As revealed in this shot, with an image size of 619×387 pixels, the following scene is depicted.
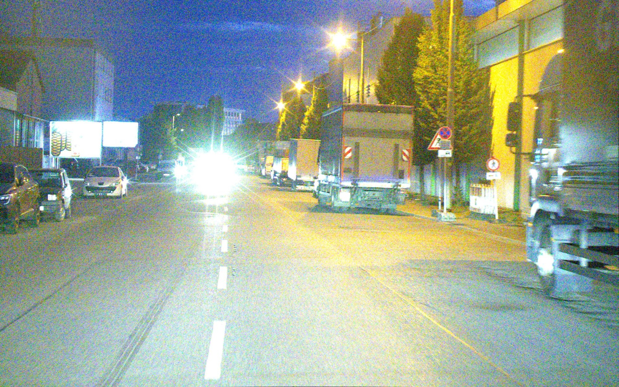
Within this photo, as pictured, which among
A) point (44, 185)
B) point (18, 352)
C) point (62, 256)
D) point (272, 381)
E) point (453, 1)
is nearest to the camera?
point (272, 381)

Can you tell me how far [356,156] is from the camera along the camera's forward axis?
39.0 m

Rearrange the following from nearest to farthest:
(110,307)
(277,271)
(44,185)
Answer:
(110,307), (277,271), (44,185)

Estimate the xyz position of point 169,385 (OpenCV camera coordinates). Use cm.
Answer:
(-98, 138, 784)

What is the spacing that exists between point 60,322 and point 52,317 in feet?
0.98

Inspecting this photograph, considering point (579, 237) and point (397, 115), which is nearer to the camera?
point (579, 237)

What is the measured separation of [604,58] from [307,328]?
4.26 m

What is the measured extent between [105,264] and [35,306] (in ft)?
16.6

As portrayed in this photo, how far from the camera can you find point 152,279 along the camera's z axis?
15.0 metres

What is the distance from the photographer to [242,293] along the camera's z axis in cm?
1339

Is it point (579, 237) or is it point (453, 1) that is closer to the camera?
point (579, 237)

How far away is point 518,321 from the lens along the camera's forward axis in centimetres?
1119

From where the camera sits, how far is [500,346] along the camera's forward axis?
9.68 metres

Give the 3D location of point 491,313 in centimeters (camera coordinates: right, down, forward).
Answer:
(197, 132, 1183)

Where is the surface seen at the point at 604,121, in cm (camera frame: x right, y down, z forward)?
(312, -71, 1160)

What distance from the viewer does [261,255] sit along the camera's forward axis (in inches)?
734

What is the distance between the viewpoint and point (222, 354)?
359 inches

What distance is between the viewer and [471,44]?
4394cm

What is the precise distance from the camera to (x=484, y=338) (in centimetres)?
1027

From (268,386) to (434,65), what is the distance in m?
37.2

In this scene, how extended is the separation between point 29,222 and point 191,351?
18747mm

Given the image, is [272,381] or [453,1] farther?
[453,1]

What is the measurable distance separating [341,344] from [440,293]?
4.30 m
